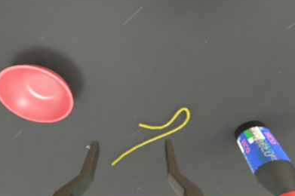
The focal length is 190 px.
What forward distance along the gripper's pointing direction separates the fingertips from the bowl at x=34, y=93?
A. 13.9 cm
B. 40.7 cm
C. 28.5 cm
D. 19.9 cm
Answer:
A
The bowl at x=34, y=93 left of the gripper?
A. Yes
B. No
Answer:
A
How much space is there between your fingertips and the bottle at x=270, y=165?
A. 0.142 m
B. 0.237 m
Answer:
B
